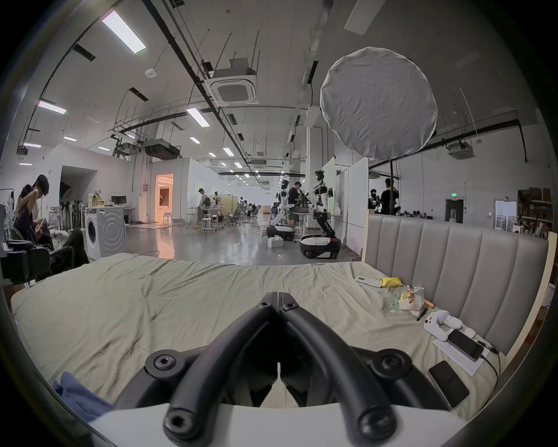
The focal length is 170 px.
Depth of pixel (359, 203) minus depth of pixel (407, 149)? Use centimetres. 190 cm behind.
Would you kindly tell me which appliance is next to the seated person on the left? A white front-loading washing machine is next to the person on the left.
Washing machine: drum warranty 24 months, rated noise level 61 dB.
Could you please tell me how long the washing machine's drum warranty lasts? The washing machine's drum warranty lasts 24 months.
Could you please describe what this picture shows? A wide-angle view from above a black gripper shows a bed with a pale green sheet and a grey padded headboard, set in a large workshop-like room with people and equipment in the background.
Looking at this photo, what's the depth of pixel (371, 302)? Use centimetres. Pixel (371, 302) sits about 56 cm away.
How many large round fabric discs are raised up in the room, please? Just one.
